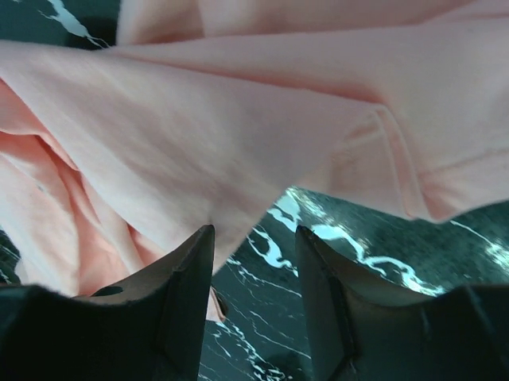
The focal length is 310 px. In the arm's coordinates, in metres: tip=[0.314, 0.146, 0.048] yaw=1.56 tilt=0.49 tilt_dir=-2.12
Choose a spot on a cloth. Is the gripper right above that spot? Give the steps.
Cloth: at (223, 103)
Where the gripper would land: (254, 233)
Offset right in the image ≈ -0.015 m
Offset up in the image ≈ 0.061 m
Image right, in the arm's axes = (cos(yaw), sin(yaw)) = (cos(1.56), sin(1.56)) = (0.011, 1.000)
Image up, in the arm's axes = (-sin(yaw), cos(yaw)) = (-1.000, 0.011)
Move = offset right × image right + offset up × image up = -0.015 × (0.011, 1.000) + 0.061 × (-1.000, 0.011) = (-0.061, -0.014) m
Target = tip + move = (0.314, 0.146) + (-0.061, -0.014) = (0.253, 0.132) m
Distance to move = √((-0.061)² + (-0.014)²) = 0.063 m
Lined up (within 0.02 m)? 0.063 ≥ 0.02, so no
